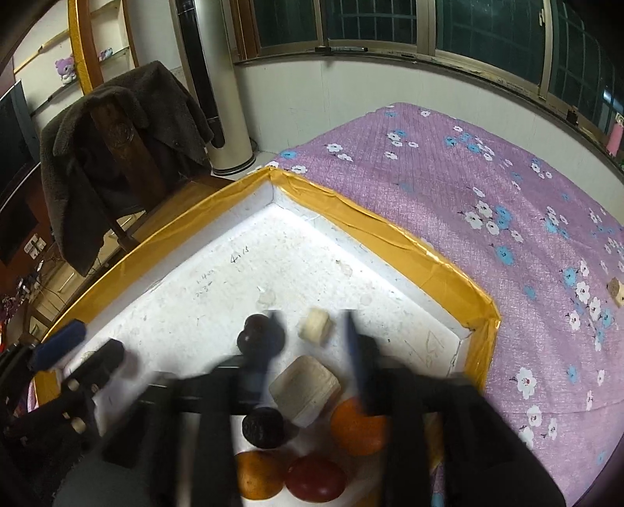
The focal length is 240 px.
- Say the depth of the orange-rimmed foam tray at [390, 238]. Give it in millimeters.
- 151 mm
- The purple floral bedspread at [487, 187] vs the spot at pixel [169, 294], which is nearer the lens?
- the spot at pixel [169, 294]
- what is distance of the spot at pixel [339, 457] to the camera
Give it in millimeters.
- 97 mm
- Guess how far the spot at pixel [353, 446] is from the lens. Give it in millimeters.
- 86 mm
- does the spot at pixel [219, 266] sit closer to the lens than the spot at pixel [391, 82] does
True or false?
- true
